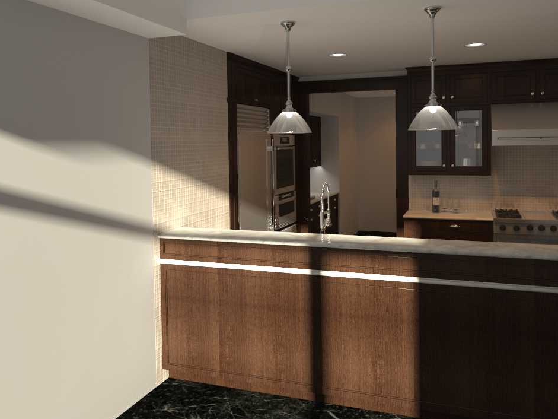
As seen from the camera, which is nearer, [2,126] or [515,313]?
[2,126]

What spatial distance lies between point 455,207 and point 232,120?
2.75m

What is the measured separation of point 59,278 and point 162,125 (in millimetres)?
1368

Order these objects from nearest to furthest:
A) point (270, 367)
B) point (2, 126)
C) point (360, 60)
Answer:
point (2, 126) < point (270, 367) < point (360, 60)

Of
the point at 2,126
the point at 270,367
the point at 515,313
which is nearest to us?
the point at 2,126

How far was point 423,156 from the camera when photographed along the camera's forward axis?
6034 millimetres

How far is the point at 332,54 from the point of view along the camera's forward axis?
4.95m

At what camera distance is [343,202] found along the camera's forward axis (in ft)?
29.6

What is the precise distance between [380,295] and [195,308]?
133 centimetres

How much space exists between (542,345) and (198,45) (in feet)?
10.7

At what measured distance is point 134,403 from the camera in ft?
12.0

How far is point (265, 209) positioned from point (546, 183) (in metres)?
3.17

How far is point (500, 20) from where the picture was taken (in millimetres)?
3641

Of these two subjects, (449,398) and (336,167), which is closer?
(449,398)

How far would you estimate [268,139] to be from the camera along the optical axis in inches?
228

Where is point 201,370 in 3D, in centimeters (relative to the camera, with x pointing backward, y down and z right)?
(-385, 114, -55)

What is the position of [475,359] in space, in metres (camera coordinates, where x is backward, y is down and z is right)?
(-3.19, 0.88, 1.16)

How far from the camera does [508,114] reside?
18.2 ft

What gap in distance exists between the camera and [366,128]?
32.9ft

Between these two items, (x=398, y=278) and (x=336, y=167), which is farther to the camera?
(x=336, y=167)

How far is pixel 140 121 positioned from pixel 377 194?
23.5 ft

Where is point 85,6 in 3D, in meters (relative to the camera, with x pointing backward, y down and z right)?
(-2.73, -1.09, -1.04)

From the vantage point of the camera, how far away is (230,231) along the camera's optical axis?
387cm
